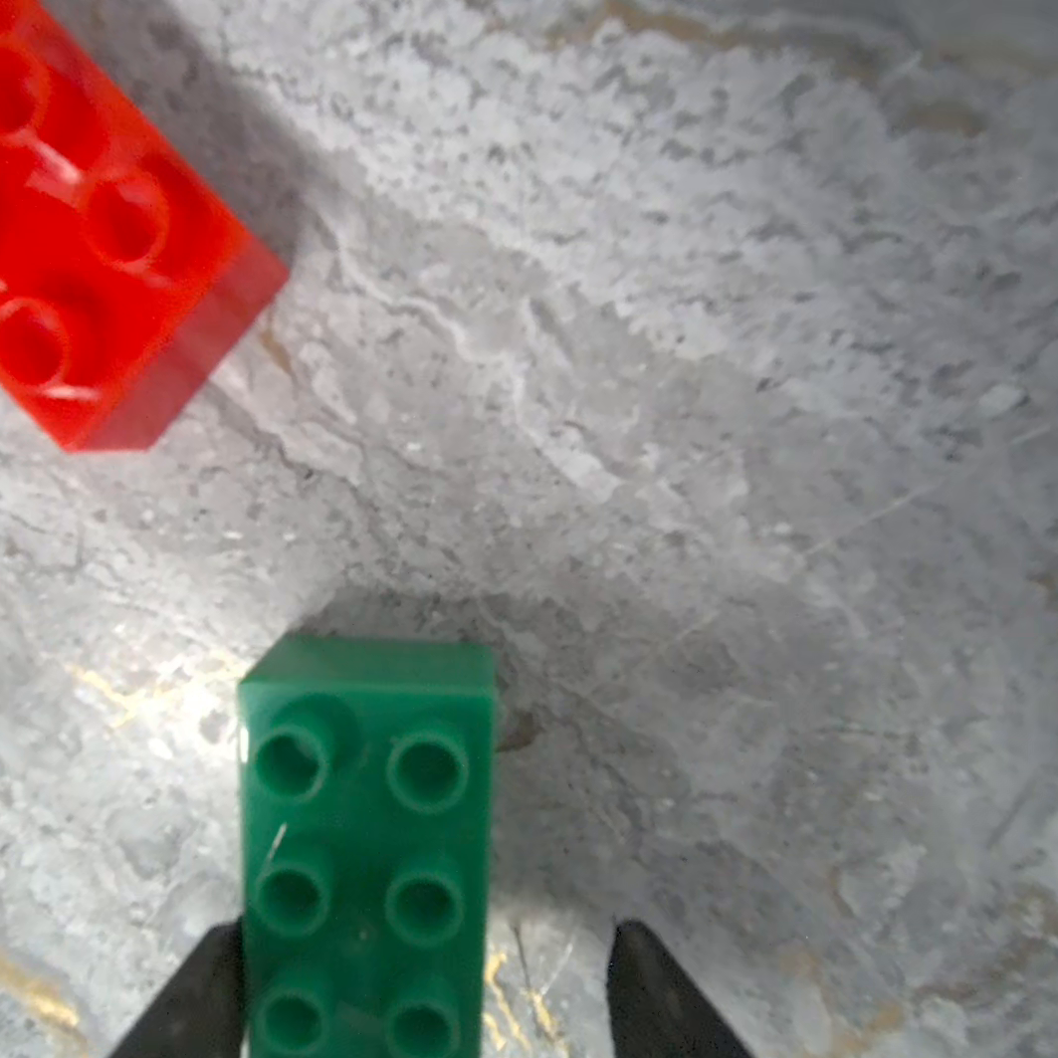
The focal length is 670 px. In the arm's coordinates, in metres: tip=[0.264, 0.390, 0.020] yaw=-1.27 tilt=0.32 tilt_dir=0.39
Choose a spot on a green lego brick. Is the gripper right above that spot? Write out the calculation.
Green lego brick: at (365, 901)
Spot straight below the gripper: (436, 966)
Gap right in the image ≈ -0.009 m
Gap up in the image ≈ 0.016 m
Image right, in the arm's axes = (cos(yaw), sin(yaw)) = (cos(-1.27), sin(-1.27)) = (0.296, -0.955)
Image up, in the arm's axes = (-sin(yaw), cos(yaw)) = (0.955, 0.296)
Move = gap right * image right + gap up * image up = -0.009 * (0.296, -0.955) + 0.016 * (0.955, 0.296) = (0.013, 0.013) m
Target = tip + move = (0.264, 0.390) + (0.013, 0.013) = (0.277, 0.403) m
Distance to move = sqrt(0.013^2 + 0.013^2) = 0.018 m
Lined up (within 0.02 m)? 0.018 < 0.02, so yes
